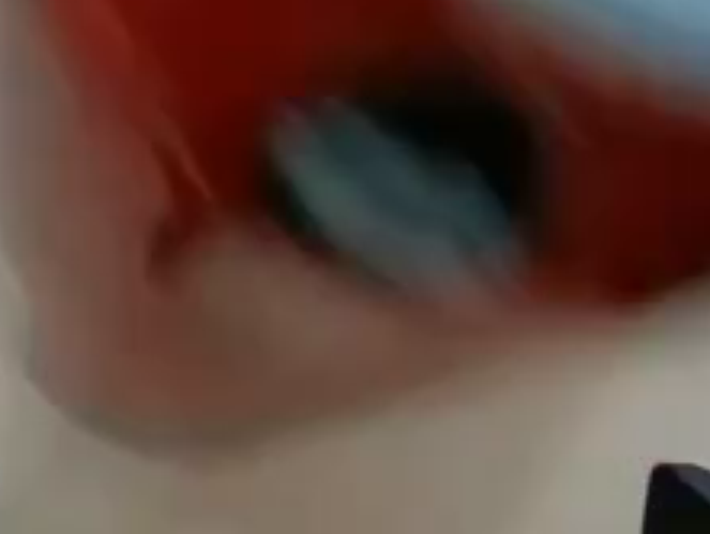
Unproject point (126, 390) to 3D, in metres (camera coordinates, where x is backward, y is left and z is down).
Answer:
(-0.155, 0.035, 0.019)

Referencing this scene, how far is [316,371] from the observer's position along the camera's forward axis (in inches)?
6.54

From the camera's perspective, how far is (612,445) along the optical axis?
18.1 centimetres

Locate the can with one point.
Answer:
(461, 59)

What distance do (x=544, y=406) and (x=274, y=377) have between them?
4.7 centimetres

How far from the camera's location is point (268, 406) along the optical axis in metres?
0.16

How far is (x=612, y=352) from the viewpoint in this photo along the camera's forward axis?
0.18 m

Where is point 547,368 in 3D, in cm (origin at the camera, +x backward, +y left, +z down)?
(-18.0, -3.2, 1.7)

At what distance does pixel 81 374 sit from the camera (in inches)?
6.04

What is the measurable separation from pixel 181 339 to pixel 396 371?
3.6 centimetres

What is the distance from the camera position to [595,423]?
18.1cm

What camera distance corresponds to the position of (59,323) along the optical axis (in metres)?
0.15

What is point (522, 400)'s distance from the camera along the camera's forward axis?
17.7 centimetres

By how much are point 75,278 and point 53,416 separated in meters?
0.02
